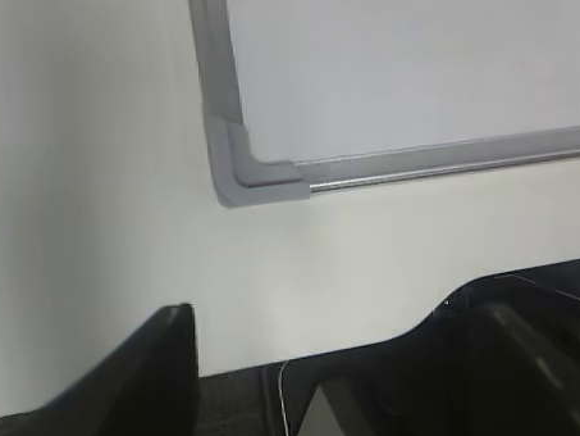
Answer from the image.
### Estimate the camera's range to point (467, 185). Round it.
34cm

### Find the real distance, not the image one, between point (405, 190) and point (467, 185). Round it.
4cm

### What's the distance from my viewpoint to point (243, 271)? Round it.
33cm

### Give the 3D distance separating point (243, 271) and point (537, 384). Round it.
25cm

